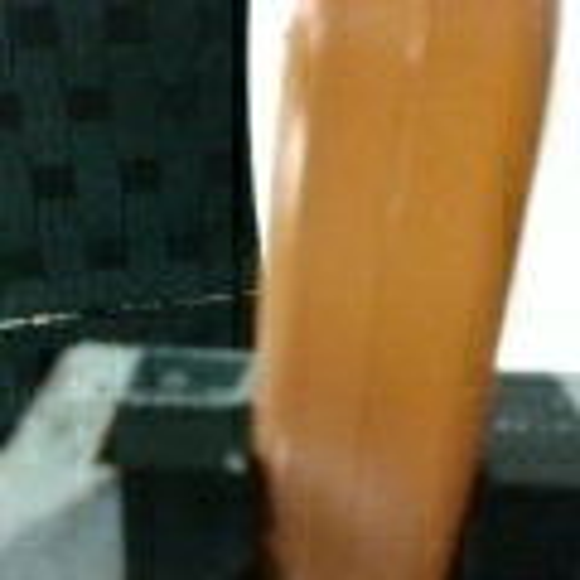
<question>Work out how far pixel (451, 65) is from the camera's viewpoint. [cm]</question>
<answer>Estimated at 4.2 cm.</answer>
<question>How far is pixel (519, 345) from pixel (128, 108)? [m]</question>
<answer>Roughly 0.541 m in a straight line.</answer>
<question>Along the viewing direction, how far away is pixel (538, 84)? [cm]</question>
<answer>That's 4.3 cm.</answer>
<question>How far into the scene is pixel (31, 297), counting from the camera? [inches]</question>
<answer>Around 26.7 in.</answer>
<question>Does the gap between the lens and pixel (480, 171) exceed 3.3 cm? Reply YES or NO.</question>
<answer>YES.</answer>
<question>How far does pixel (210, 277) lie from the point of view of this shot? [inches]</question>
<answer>It's 28.0 in away.</answer>
